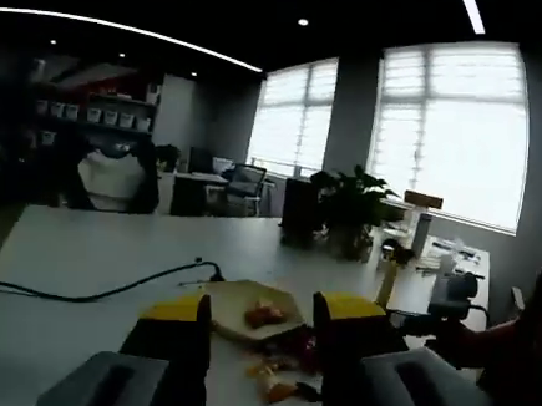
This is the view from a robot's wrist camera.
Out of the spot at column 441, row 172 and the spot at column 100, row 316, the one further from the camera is the spot at column 441, row 172.
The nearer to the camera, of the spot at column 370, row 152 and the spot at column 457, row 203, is the spot at column 457, row 203.
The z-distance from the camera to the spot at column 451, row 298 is 1.0 ft.
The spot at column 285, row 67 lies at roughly 12.0 ft from the camera.
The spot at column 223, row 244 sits 2.9 ft from the camera.
